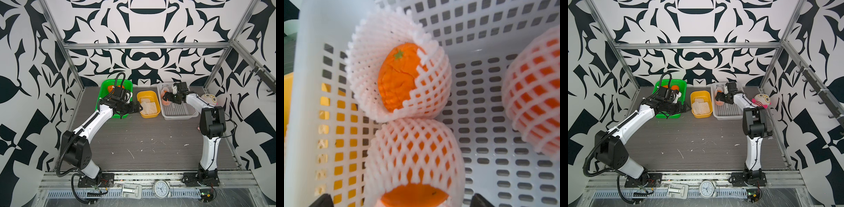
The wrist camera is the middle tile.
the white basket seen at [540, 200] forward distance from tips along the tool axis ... 0.021 metres
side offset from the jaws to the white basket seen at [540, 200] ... 0.118 metres right
